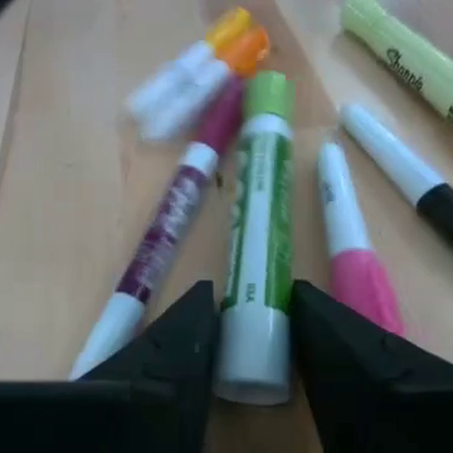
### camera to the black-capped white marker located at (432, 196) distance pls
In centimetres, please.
Roughly 12.9 cm.

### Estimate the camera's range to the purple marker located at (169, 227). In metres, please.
About 0.122 m.

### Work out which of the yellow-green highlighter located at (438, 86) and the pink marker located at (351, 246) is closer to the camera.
Closer: the pink marker

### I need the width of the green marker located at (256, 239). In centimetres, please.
1.7 cm wide.

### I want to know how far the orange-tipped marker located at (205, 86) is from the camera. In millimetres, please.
Depth: 162 mm.

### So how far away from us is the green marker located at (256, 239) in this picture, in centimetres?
About 10.5 cm from the camera.

